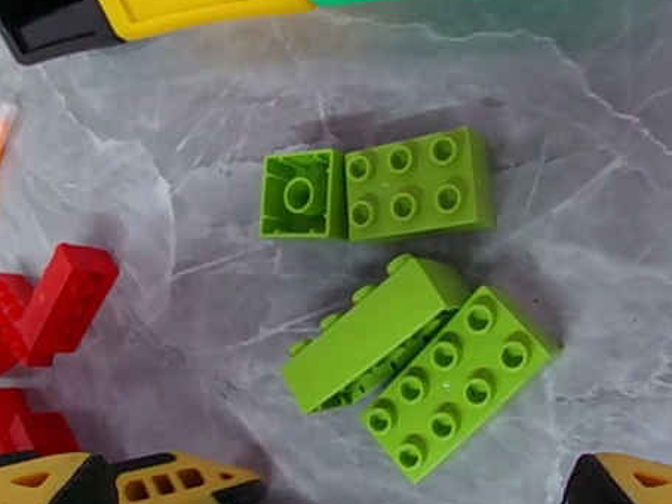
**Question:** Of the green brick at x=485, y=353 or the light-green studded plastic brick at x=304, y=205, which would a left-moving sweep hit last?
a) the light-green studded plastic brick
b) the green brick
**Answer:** a

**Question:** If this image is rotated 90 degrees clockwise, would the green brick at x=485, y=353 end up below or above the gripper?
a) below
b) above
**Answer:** a

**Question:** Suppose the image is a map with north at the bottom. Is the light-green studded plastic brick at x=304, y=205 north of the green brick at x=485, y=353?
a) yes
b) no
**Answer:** b

